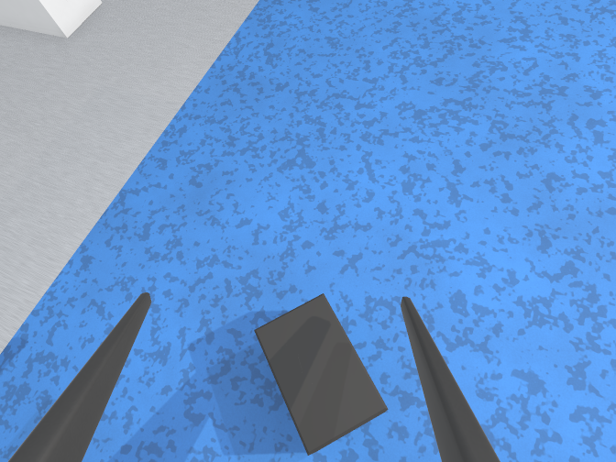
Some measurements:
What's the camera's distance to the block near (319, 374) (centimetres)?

The camera sees the block near (319, 374) at a depth of 16.7 cm.

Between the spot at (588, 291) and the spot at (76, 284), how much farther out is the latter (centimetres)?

The offset in depth of the spot at (76, 284) relative to the spot at (588, 291) is 4.1 cm.

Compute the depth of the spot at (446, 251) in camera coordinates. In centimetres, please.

The estimated depth of the spot at (446, 251) from the camera is 21.9 cm.

